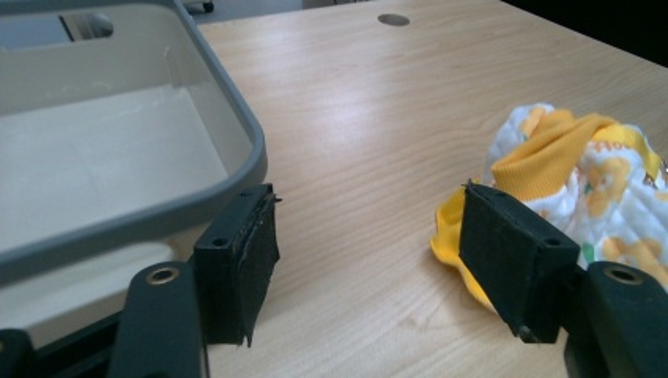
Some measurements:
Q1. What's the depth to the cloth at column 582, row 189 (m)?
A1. 0.183 metres.

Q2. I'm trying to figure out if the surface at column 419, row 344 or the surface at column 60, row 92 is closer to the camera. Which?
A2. The surface at column 419, row 344.

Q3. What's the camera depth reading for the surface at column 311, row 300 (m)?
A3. 0.202 metres.

